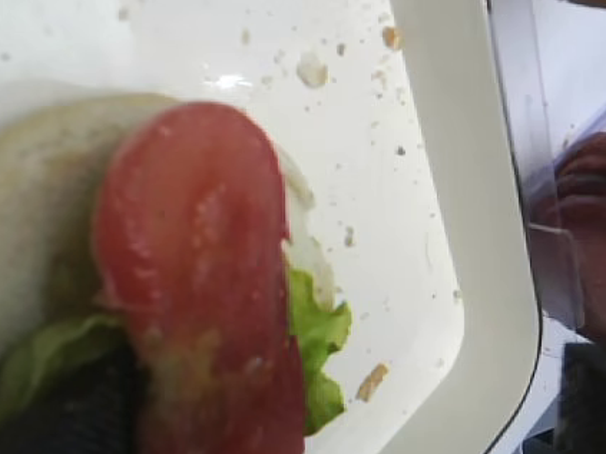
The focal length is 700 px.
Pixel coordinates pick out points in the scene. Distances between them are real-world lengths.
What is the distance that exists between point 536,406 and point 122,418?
0.745ft

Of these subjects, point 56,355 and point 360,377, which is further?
point 360,377

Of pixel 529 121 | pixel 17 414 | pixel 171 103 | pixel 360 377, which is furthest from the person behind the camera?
pixel 529 121

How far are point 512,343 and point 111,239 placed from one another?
163mm

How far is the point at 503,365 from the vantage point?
0.759 ft

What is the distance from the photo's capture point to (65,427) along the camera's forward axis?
3.57 inches

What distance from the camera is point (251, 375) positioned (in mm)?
119

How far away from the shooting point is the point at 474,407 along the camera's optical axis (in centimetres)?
22.8

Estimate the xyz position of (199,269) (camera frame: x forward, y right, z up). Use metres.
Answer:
(0.111, -0.016, -0.007)

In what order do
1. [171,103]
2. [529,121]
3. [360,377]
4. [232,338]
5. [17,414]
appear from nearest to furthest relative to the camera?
[17,414] → [232,338] → [171,103] → [360,377] → [529,121]

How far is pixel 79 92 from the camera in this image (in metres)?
0.13

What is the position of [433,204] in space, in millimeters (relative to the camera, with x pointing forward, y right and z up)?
(213, 40, 7)

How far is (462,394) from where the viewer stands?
0.23 metres

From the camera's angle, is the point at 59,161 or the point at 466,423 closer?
the point at 59,161

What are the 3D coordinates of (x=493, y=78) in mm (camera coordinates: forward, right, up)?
(183, 50, 39)

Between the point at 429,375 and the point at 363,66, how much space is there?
106mm

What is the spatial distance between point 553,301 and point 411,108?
0.294ft

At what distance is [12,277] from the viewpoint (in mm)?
119

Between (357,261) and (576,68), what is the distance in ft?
0.42

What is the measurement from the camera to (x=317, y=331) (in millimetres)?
156

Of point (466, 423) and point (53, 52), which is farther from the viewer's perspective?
point (466, 423)

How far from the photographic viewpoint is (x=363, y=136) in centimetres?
18.7
